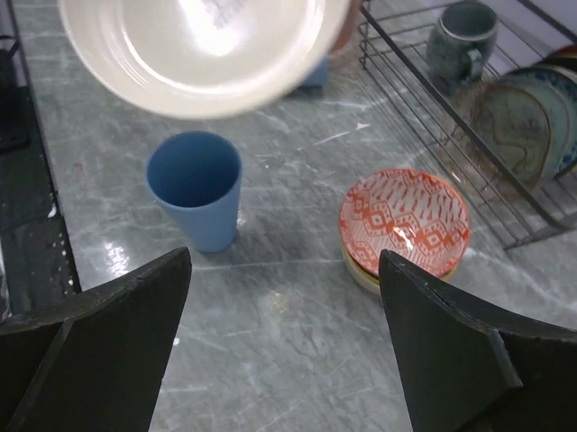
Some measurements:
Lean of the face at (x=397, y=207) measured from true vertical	55°
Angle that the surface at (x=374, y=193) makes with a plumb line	26°
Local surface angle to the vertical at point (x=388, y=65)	88°
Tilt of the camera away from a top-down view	28°
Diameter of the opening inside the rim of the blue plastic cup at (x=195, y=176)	7.9cm
